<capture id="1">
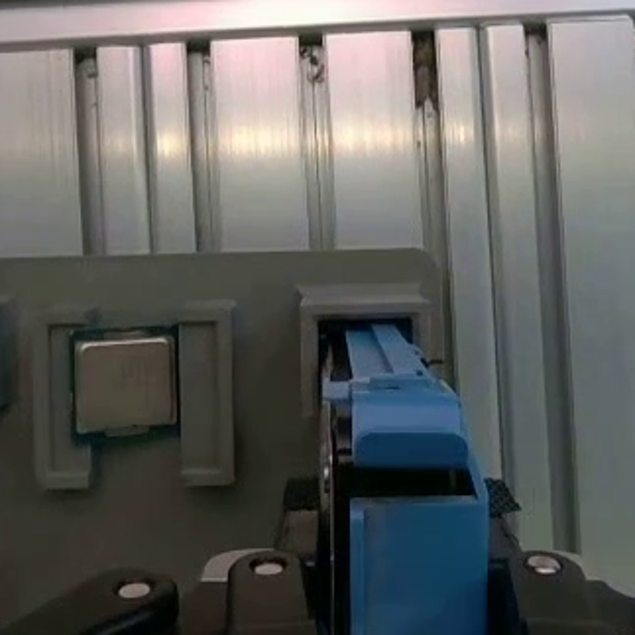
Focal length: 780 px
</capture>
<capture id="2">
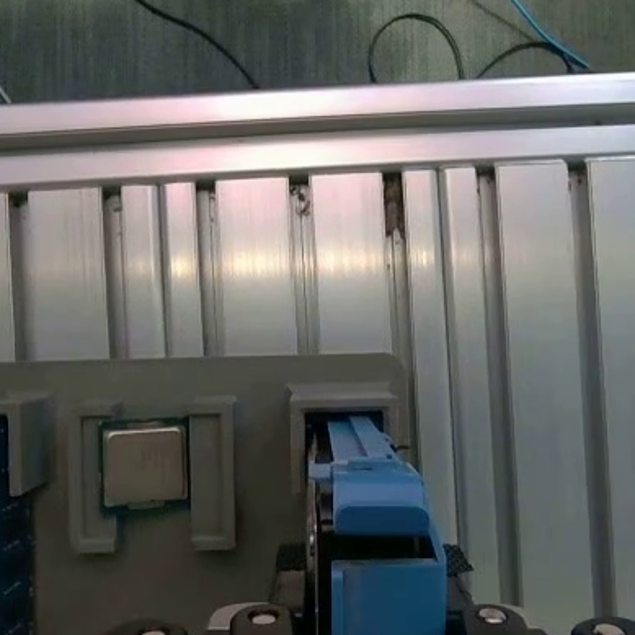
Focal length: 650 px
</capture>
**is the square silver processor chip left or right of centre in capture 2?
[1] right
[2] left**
[2] left

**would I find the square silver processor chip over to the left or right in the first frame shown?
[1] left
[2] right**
[1] left

